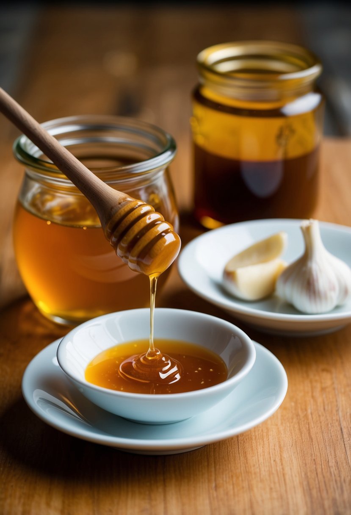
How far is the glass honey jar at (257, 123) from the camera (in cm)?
78.2
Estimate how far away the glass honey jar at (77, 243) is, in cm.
67.6
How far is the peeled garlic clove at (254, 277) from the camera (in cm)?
69.9
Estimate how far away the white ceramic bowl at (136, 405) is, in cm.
60.8
